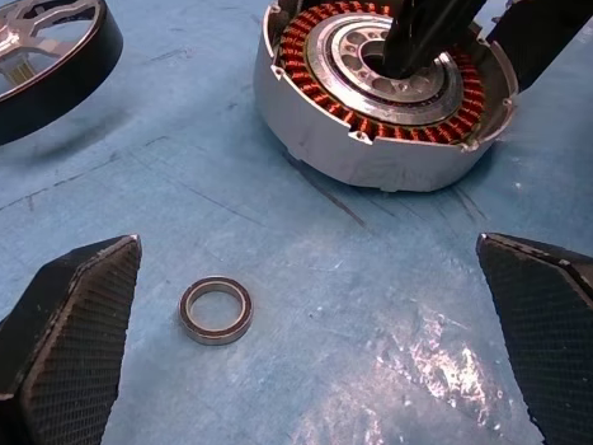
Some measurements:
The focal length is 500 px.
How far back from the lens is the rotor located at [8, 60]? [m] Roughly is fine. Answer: 0.17m
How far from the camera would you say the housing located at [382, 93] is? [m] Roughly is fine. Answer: 0.17m
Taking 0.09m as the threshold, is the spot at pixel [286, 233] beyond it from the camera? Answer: Yes
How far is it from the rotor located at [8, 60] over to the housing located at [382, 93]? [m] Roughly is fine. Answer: 0.13m
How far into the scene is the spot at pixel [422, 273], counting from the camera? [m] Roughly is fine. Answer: 0.16m
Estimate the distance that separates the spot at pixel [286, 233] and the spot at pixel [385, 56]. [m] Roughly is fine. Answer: 0.07m
